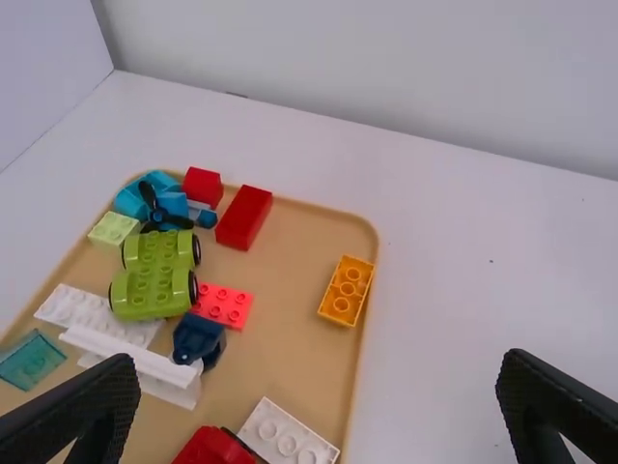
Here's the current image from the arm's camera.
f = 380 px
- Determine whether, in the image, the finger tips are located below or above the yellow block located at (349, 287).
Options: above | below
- below
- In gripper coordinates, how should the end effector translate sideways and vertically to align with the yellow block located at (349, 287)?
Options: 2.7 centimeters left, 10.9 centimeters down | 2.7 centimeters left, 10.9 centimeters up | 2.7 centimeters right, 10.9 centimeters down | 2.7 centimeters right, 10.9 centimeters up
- 2.7 centimeters right, 10.9 centimeters down
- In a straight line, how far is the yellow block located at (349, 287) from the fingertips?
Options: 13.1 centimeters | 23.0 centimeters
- 23.0 centimeters
